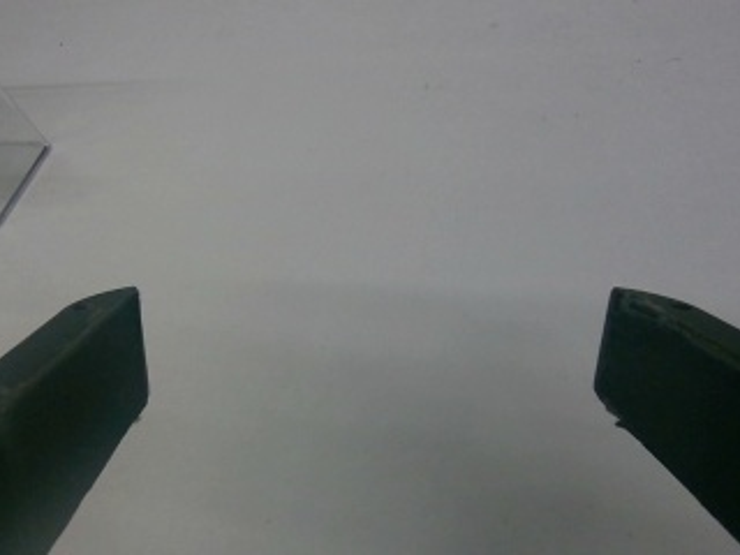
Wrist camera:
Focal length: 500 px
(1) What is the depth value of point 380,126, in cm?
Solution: approx. 21.7 centimetres
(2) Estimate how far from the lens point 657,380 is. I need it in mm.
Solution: approx. 84 millimetres
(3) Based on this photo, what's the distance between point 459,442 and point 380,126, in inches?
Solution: approx. 5.3 inches
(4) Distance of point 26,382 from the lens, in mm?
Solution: approx. 56 millimetres
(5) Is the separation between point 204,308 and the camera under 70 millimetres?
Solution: no
